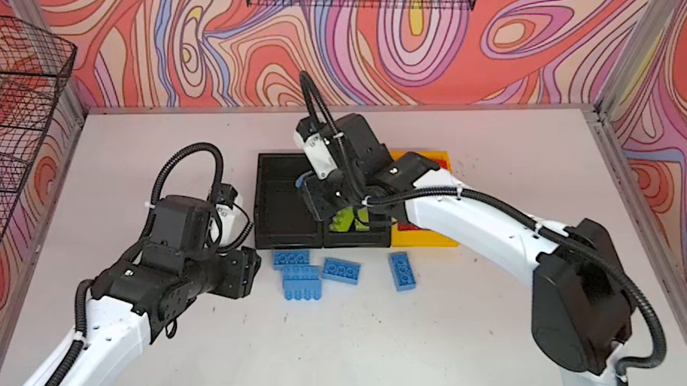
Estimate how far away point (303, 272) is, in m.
0.963
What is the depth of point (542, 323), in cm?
54.6
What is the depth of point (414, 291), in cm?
95.5
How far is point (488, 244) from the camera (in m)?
0.585
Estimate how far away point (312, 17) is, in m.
1.122
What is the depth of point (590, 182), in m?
1.143
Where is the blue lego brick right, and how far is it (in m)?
(404, 278), 0.956 m
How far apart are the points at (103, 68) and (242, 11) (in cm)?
34.0
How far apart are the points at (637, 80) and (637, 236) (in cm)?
35.7
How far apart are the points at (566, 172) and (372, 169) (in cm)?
60.7
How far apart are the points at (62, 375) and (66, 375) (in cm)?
0.4
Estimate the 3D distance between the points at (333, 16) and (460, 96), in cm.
37.2
